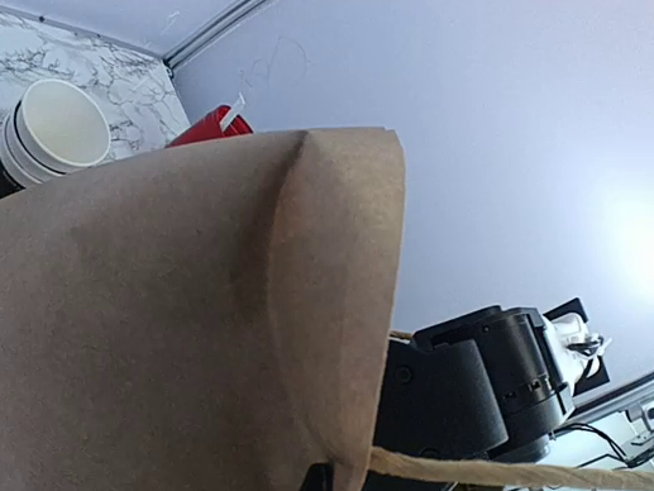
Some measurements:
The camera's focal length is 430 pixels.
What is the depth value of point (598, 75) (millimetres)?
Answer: 614 millimetres
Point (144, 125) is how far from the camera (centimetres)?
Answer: 63 centimetres
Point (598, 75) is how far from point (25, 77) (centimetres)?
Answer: 89 centimetres
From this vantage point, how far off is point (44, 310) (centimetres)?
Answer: 10 centimetres
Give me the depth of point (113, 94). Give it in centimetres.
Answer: 58 centimetres
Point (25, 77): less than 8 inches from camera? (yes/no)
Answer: no
